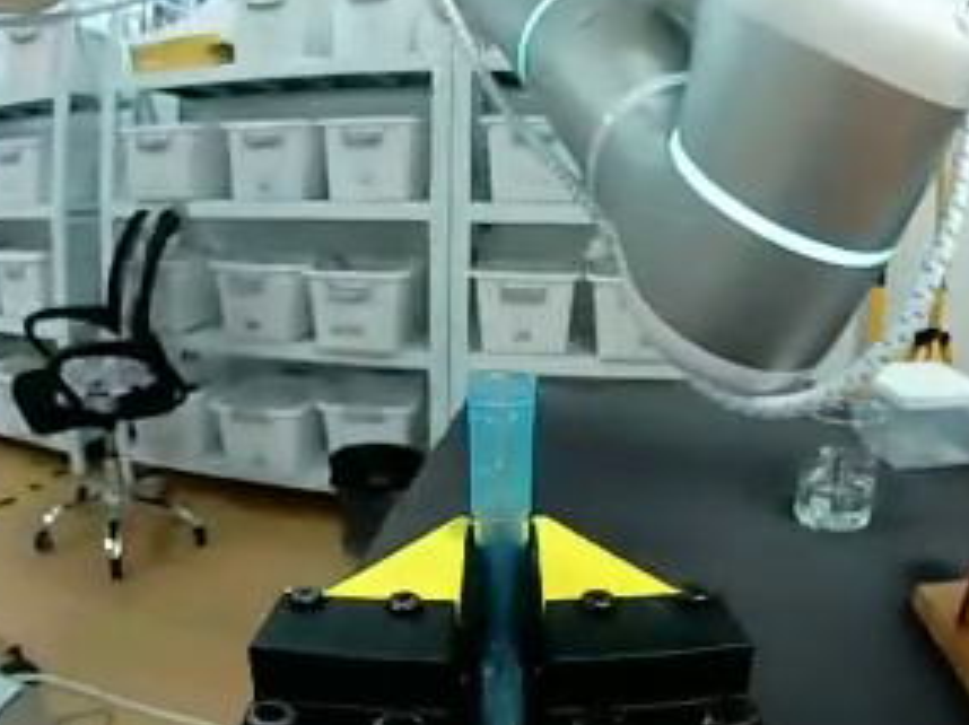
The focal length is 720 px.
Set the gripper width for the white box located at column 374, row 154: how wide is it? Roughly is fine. About 11 in across.
